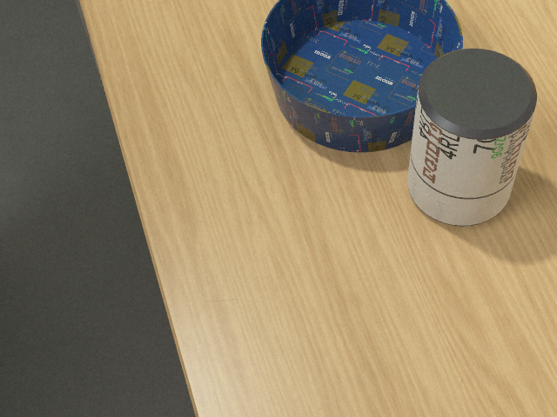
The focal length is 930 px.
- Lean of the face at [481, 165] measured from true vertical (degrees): 0 degrees
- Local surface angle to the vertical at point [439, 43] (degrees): 8 degrees
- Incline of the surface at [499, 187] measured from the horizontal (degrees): 90 degrees
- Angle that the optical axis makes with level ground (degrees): 57 degrees
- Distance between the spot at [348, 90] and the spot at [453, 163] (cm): 15.7 cm
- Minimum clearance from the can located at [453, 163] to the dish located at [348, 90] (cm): 0.8 cm
